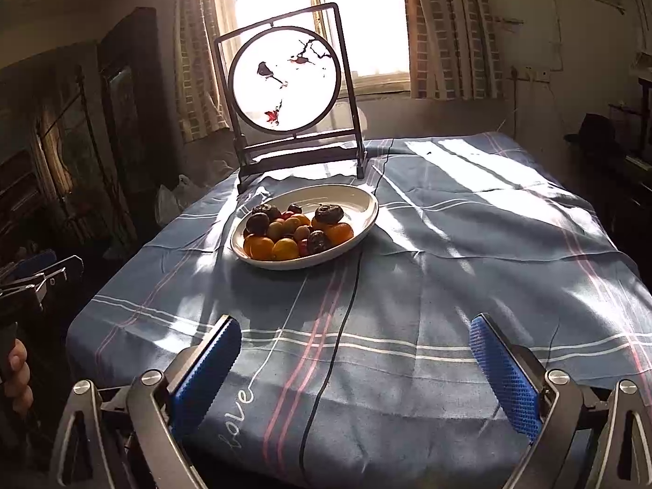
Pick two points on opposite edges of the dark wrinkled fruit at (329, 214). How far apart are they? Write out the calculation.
True size ≈ 4.3 cm
Opposite edges: (314, 214), (343, 214)
Apparent size = 343 - 314 = 29 px
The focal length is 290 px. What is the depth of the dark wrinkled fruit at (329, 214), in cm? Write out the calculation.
Distance = focal length * true size / apparent size = 290 * 4.3 / 29 = 43.0 cm
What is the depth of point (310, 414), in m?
0.208
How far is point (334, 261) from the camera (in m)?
0.417
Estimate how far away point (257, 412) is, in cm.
21.1
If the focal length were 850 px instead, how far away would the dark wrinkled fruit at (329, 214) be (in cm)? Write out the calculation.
Distance = focal length * true size / apparent size = 850 * 4.3 / 29 = 126.0 cm
